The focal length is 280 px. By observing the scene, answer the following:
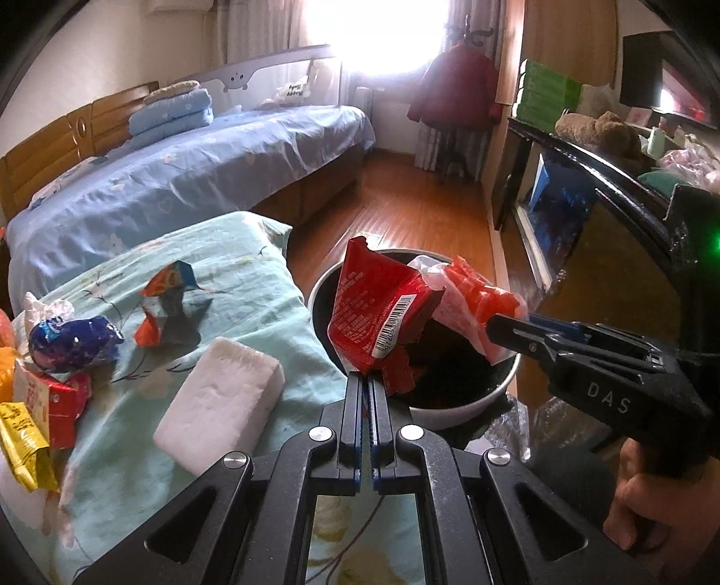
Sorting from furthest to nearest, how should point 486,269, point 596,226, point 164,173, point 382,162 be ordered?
point 382,162
point 486,269
point 596,226
point 164,173

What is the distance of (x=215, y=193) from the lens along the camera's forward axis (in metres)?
0.497

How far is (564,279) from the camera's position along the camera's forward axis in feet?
1.770

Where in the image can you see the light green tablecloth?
(252, 279)

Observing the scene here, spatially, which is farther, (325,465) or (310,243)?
(310,243)

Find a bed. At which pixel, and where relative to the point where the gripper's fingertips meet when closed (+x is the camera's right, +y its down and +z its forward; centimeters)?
[180,180], offset (-35.2, -28.0, 27.3)

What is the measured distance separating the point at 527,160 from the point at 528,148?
5.9 cm

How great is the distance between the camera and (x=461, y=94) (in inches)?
53.02

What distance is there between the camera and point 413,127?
6.343 feet

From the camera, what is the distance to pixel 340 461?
2.80 inches

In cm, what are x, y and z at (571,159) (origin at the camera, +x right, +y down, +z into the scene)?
(61.4, -44.2, 56.0)

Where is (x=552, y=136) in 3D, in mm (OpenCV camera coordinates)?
(596, -545, 599)

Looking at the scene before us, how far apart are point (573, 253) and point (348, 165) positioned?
1119 millimetres

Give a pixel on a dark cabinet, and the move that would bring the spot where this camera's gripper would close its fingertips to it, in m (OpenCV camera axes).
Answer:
(585,189), offset (0.572, -0.342, 0.366)

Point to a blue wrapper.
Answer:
[72, 342]

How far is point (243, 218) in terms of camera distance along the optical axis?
0.253 m

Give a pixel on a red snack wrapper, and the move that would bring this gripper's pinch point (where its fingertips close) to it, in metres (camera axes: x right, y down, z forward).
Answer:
[376,315], offset (0.005, -0.032, -0.008)

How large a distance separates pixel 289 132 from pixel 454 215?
0.996m

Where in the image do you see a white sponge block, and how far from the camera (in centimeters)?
(221, 401), 11.6 centimeters

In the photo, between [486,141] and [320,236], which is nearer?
[320,236]

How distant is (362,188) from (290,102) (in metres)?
0.769

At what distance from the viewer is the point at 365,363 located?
113mm

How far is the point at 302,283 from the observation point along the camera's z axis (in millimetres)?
922
